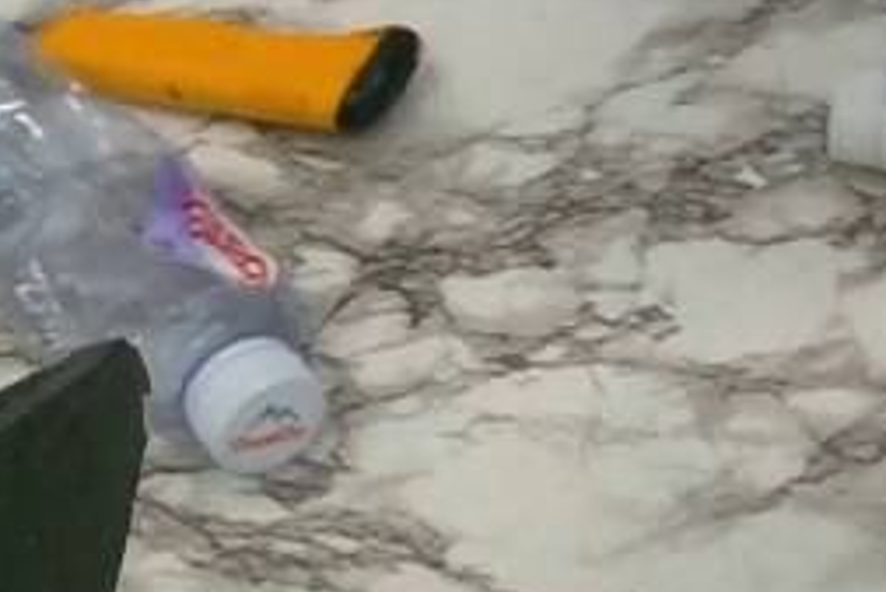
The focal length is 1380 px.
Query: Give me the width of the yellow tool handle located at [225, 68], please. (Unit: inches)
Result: Best guess: 1.2 in.
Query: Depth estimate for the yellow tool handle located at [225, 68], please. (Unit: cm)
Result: 42.2 cm or so.
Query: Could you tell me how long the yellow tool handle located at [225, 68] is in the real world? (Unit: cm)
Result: About 11.4 cm, I think.
